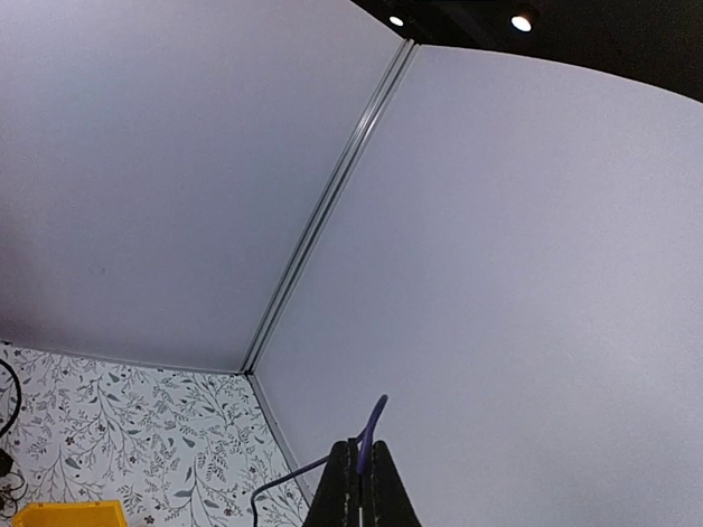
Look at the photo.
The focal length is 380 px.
From where this photo was taken, how far away is pixel (418, 66)? Use cm. 75.6
Who's closer to the camera, pixel (289, 215) or pixel (381, 344)? pixel (381, 344)
what's the real distance pixel (320, 131) to pixel (561, 451)
Use cm. 74.4
From where this photo was taken, how far away is pixel (80, 516)? Use cm. 37.4
Less than 70 cm between the lens and pixel (561, 451)? Yes or no? Yes
How far away from the viewer does pixel (320, 131) sit? Use cm. 80.0
Work out how far pixel (170, 453) is from the camera's viewpoint. Use cm. 62.9
